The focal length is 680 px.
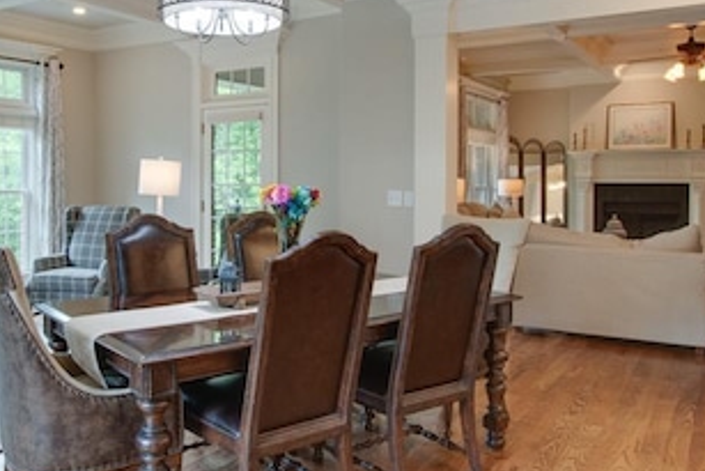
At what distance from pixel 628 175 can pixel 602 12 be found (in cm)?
539

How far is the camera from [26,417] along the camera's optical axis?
2069mm

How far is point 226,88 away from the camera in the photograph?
6.38 meters

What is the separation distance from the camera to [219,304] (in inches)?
115

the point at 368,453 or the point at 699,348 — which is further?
the point at 699,348

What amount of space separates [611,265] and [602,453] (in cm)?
222

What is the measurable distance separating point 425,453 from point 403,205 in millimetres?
2444

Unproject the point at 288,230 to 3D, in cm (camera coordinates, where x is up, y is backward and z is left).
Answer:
(3, -297, 29)

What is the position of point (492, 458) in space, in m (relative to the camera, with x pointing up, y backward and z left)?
(-0.98, -3.19, -0.61)

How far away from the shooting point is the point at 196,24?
3.03 meters

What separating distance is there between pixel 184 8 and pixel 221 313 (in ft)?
4.28

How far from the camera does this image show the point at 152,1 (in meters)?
5.67

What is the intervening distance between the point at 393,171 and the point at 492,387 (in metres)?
2.39

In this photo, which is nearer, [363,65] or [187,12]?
[187,12]

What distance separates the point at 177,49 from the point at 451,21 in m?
2.95

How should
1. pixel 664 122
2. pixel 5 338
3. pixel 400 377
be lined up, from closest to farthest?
1. pixel 5 338
2. pixel 400 377
3. pixel 664 122

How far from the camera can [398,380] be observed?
268 cm

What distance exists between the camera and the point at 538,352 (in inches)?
199

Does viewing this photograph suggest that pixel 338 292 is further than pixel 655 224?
No

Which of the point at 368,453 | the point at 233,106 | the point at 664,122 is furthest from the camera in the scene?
the point at 664,122

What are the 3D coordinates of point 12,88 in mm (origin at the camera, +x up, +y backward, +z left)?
(1471, -6414, 3403)

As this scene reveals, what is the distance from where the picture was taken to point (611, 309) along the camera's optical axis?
5229 mm

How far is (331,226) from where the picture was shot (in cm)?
577
